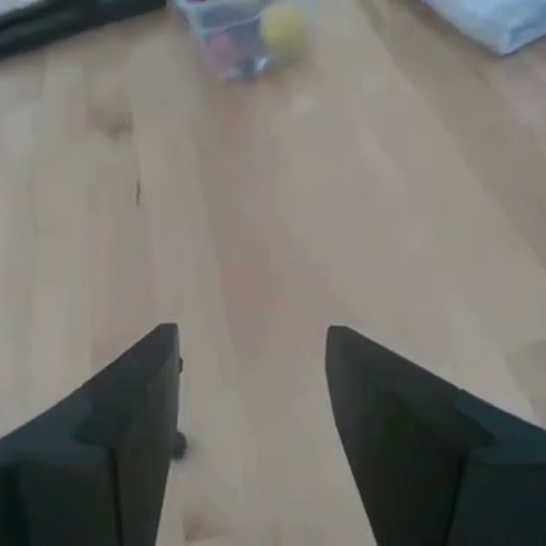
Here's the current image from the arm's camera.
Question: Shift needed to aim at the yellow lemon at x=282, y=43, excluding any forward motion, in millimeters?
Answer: right by 46 and up by 90

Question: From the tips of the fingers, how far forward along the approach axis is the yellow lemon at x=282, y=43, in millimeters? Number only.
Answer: 373

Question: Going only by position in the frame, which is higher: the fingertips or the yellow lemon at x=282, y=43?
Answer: the yellow lemon at x=282, y=43

